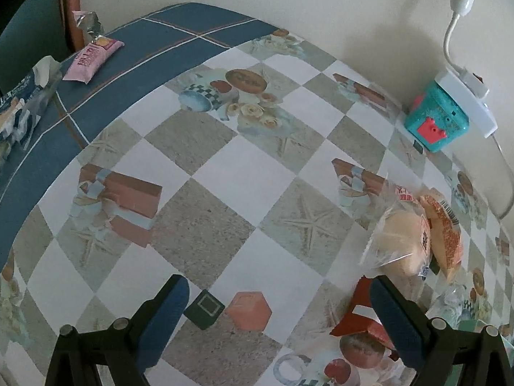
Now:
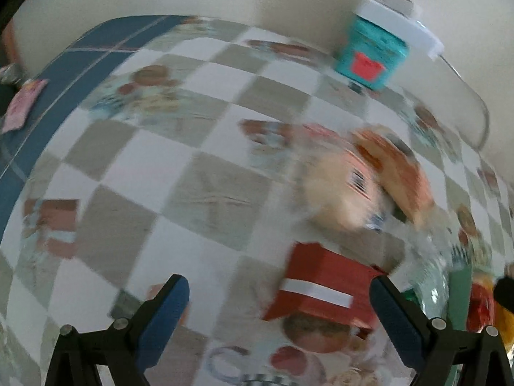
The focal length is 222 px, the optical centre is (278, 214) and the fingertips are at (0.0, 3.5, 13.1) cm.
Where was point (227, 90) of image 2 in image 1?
[319, 122]
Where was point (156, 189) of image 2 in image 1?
[255, 202]
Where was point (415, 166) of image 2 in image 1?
[457, 234]
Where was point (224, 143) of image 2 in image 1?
[319, 176]
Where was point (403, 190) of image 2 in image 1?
[444, 250]
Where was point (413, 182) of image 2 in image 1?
[454, 246]
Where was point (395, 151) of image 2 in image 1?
[446, 218]
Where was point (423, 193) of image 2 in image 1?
[457, 255]
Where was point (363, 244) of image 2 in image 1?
[406, 285]
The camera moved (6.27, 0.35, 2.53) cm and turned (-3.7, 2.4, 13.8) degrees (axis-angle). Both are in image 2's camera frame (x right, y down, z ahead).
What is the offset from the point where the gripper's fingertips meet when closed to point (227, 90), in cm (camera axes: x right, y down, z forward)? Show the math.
Match in image 1: (319, 122)
Lens distortion: too large to triangulate
Estimated depth ≈ 19.6 cm
Right of the camera ≈ -5.1 cm
Down from the camera ≈ -12.5 cm
Offset = (right, down, depth) - fingertips = (-5.1, -12.5, 19.6) - (0.0, 3.5, 13.1) = (-5.1, -16.0, 6.5) cm
Would the fingertips close on that exact spot? no
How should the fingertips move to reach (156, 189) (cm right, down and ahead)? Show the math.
Match in image 1: (255, 202)
Lens distortion: too large to triangulate
Estimated depth ≈ 14.7 cm
Right of the camera ≈ -9.0 cm
Down from the camera ≈ -1.8 cm
Offset = (right, down, depth) - fingertips = (-9.0, -1.8, 14.7) - (0.0, 3.5, 13.1) = (-9.0, -5.3, 1.6) cm
Would the fingertips close on that exact spot? no
